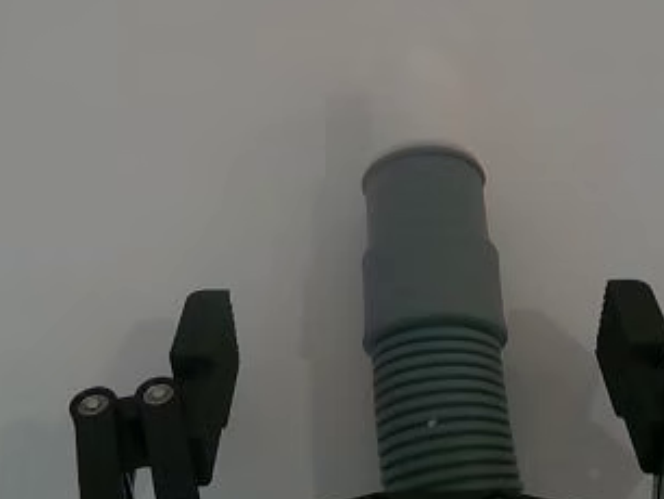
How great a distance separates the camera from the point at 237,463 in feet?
0.516

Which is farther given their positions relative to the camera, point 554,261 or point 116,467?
point 554,261

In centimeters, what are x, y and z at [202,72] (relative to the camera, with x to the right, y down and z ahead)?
(-2.9, -4.0, 19.4)

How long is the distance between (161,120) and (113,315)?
0.147ft

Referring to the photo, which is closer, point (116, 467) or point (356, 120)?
point (116, 467)

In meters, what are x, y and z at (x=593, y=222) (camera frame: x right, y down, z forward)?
(0.057, -0.006, 0.183)

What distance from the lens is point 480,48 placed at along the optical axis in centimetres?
20.3

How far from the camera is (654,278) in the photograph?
17.8 cm

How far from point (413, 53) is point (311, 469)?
0.327 ft

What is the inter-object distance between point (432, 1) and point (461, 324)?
95 millimetres

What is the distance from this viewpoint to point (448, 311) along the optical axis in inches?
5.92

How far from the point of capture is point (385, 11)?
207mm

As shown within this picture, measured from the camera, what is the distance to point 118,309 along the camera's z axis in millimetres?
170

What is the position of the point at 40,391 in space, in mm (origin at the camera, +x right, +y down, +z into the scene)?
(-54, 26, 164)

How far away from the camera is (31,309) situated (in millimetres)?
170

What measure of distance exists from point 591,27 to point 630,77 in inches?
0.68

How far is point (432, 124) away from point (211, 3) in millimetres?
61

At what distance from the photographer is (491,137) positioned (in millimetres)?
191

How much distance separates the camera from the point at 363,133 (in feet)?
0.619

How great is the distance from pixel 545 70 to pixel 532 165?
2.9 cm
